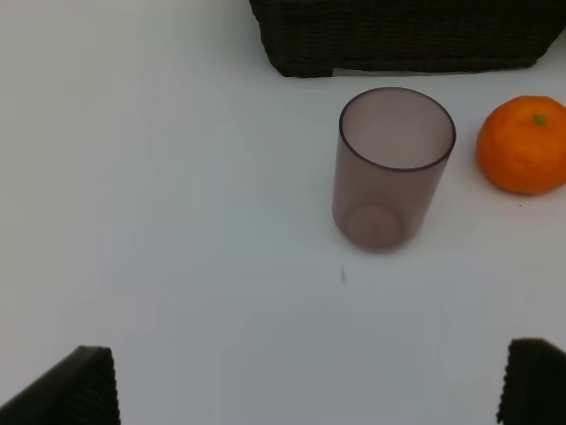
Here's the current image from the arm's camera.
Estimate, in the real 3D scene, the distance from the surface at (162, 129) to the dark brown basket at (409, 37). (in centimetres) 20.9 cm
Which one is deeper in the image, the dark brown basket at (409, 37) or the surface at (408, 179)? the dark brown basket at (409, 37)
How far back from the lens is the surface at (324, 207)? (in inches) 17.8 in
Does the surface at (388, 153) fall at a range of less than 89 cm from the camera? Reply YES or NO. YES
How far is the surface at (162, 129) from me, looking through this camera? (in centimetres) 49.6 cm
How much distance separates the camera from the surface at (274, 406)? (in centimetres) 37.2 cm
